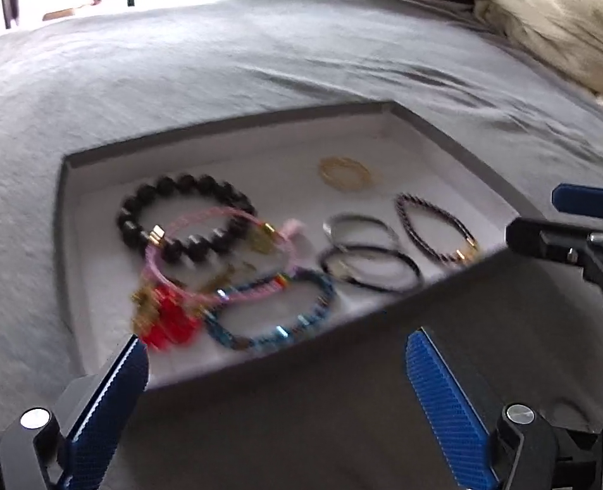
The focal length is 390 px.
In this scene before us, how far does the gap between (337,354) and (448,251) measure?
118mm

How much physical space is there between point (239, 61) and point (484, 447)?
0.52m

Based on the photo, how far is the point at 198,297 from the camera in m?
0.18

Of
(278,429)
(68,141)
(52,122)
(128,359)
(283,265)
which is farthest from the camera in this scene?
(52,122)

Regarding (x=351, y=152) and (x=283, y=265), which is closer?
(x=283, y=265)

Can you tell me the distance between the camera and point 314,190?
0.28 meters

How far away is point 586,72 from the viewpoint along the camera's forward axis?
0.71 metres

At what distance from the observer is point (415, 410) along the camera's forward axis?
6.59 inches

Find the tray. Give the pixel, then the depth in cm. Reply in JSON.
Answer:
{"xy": [66, 223], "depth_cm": 20.3}

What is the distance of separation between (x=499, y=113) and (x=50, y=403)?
1.817 ft

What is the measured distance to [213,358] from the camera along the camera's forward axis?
0.18 metres

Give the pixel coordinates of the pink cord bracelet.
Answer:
(216,238)

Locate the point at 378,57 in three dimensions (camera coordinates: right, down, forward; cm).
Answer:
(12.4, -29.2, 55.2)

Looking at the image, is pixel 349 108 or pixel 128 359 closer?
pixel 128 359

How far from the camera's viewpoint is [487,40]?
0.87 m

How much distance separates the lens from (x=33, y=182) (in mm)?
259

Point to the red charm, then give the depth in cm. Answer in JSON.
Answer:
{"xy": [169, 327], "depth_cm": 17.4}

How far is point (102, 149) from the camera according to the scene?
24.4 centimetres

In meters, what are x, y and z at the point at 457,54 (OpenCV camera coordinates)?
(0.331, -0.392, 0.696)

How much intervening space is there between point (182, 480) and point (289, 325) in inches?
3.70
